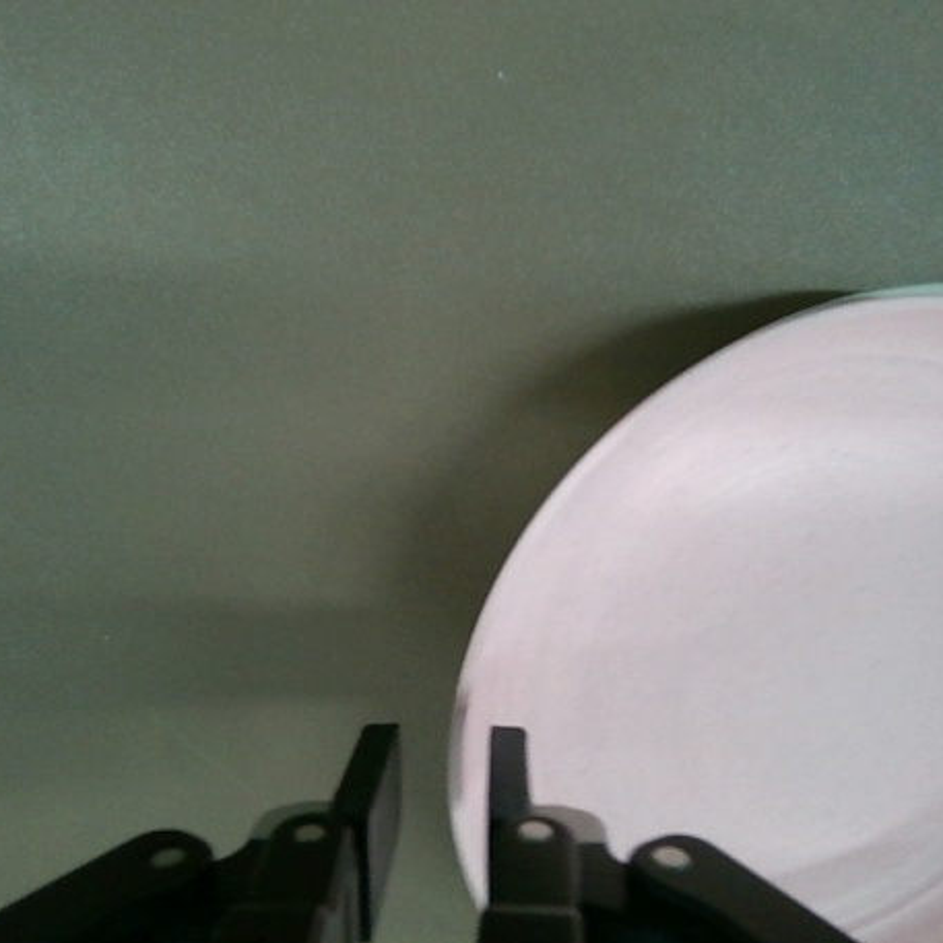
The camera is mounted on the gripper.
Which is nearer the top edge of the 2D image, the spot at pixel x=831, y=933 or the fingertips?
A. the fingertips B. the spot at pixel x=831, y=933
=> A
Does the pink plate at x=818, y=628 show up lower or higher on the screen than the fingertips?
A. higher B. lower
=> A
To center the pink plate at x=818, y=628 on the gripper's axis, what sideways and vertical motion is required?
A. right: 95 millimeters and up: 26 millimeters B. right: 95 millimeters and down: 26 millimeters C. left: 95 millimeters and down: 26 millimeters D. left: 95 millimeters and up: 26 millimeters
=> A
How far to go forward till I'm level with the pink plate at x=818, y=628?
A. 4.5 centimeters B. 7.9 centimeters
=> A
